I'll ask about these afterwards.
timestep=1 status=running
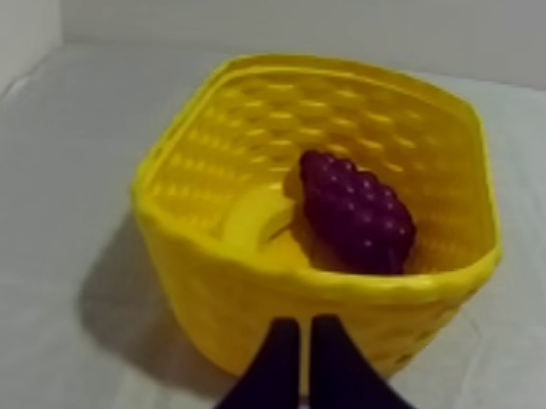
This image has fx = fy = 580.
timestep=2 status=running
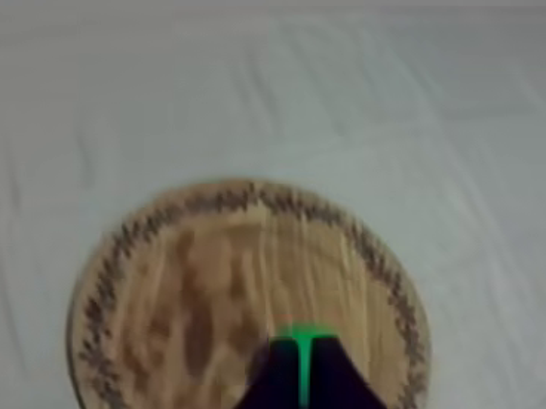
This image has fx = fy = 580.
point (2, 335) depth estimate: 17.7 in
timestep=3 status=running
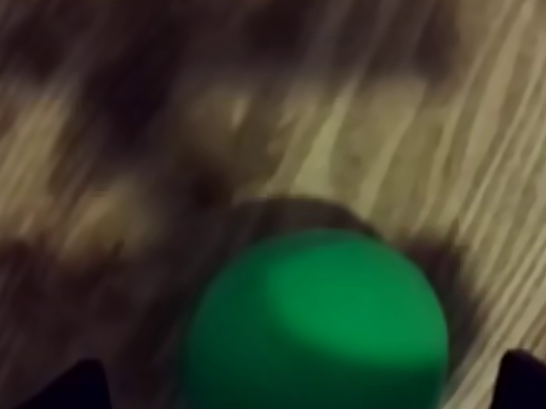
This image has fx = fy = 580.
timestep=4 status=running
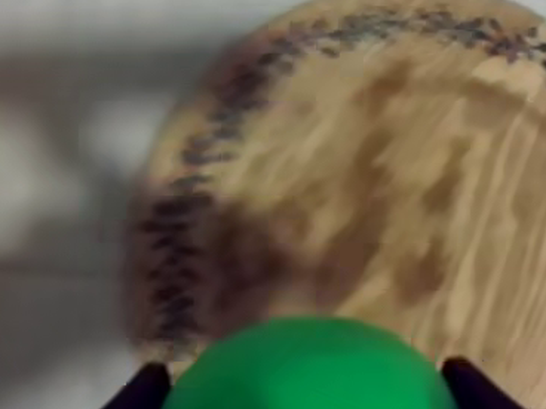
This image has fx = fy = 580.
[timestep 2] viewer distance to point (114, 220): 21.1 in
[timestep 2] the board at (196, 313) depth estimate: 20.1 in
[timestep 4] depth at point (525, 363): 11.7 in
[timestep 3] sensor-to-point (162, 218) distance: 6.9 in
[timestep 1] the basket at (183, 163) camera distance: 14.0 in
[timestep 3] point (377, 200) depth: 6.8 in
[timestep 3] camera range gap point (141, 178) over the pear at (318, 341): 1.5 in
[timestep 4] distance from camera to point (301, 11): 11.1 in
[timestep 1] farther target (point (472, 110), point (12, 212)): Point (12, 212)
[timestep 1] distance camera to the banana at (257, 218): 16.3 in
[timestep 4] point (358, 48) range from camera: 11.2 in
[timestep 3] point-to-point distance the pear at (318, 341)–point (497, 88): 3.8 in
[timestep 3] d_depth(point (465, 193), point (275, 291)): 1.3 in
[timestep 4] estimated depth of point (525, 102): 11.5 in
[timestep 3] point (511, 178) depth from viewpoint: 6.8 in
